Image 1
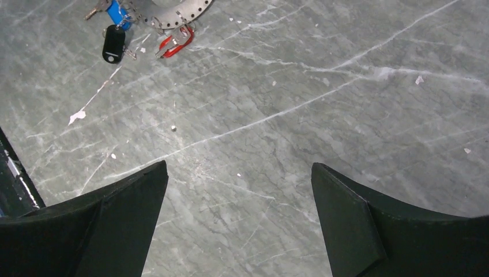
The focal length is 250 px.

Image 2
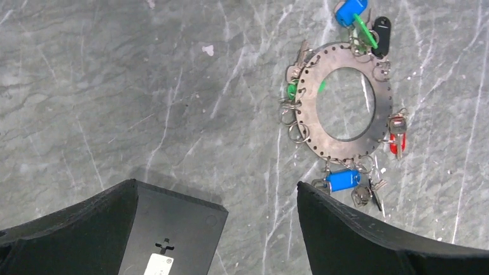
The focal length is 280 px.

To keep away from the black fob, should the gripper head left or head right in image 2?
Left.
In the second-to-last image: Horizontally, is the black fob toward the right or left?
Left.
